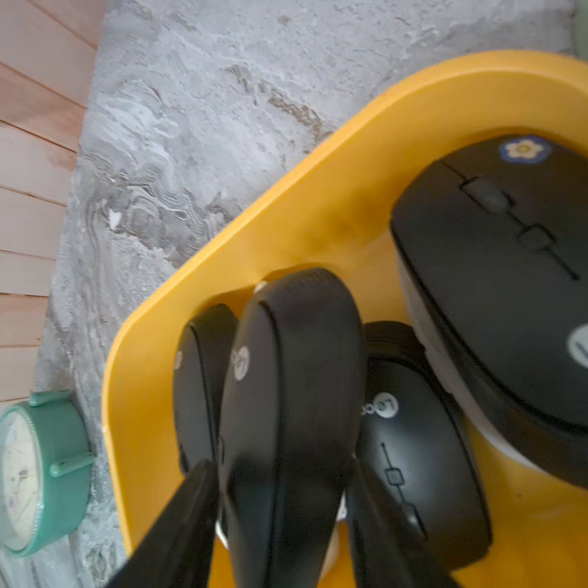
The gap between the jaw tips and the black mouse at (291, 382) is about 3.1cm.
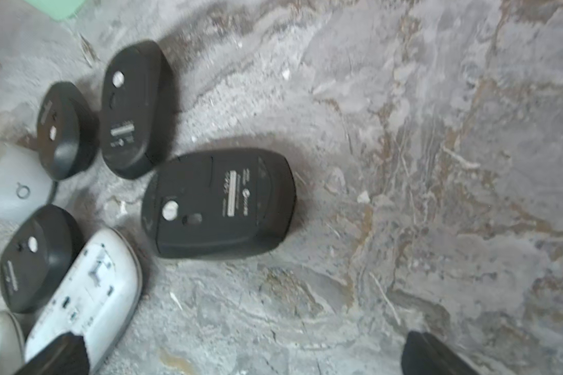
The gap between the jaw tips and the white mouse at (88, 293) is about 17.2cm.
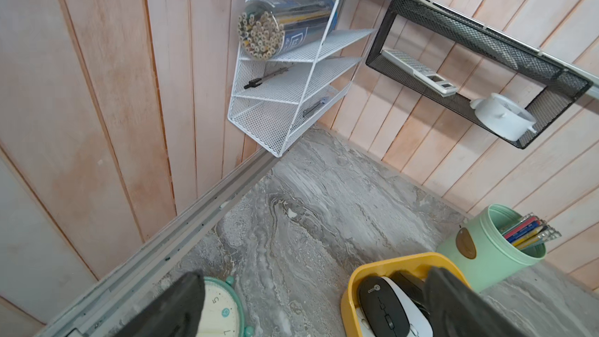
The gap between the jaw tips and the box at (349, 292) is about 32.4cm.
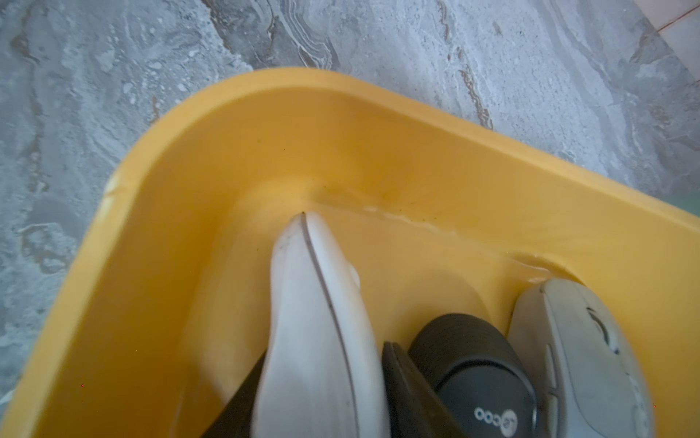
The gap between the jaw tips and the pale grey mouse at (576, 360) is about 10.3cm.
